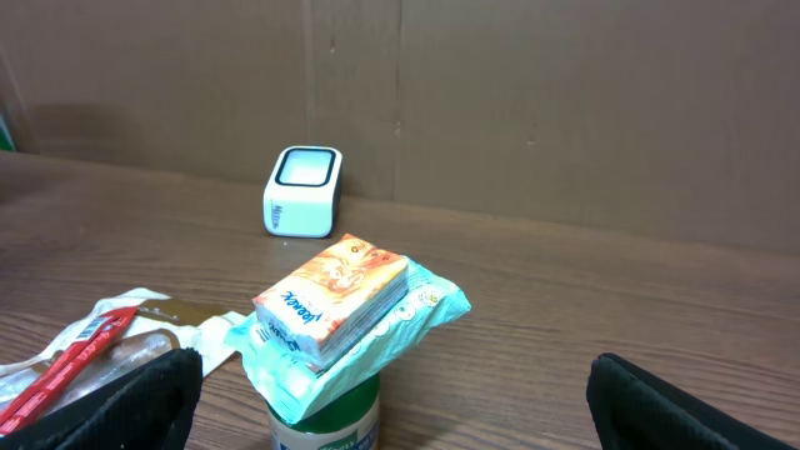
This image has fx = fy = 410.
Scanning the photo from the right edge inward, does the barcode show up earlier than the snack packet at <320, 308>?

No.

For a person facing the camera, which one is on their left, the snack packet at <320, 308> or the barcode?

The snack packet.

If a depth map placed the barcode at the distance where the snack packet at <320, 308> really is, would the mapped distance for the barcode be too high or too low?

Too low.

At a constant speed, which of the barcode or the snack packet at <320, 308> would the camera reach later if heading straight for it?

The barcode.

